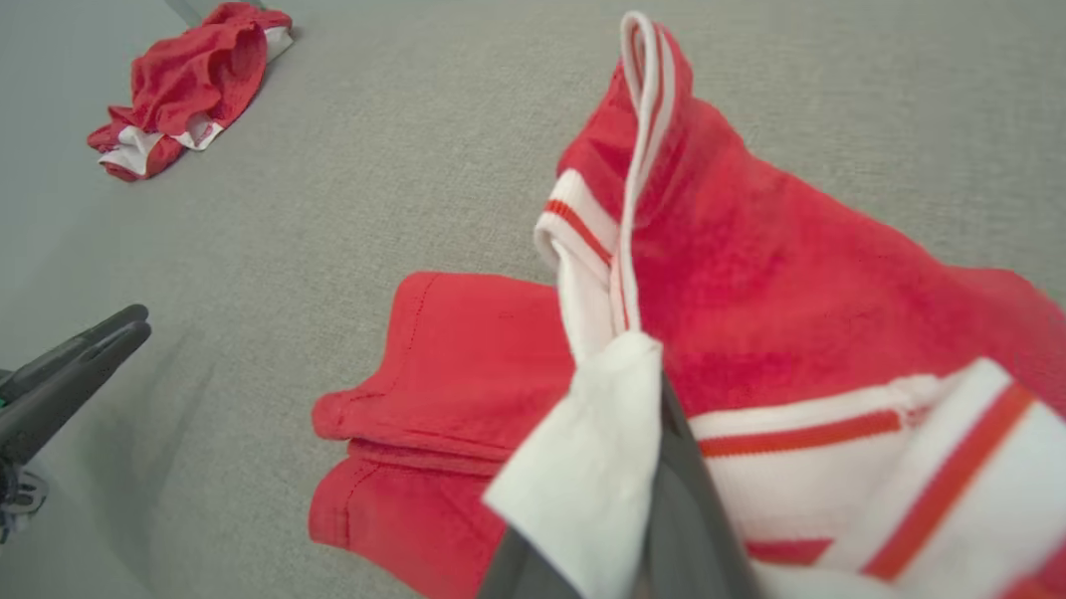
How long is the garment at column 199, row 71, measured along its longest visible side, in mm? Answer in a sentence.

The object referred to as the garment at column 199, row 71 is roughly 209 mm long.

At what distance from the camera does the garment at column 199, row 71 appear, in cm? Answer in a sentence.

The garment at column 199, row 71 sits 41.7 cm from the camera.

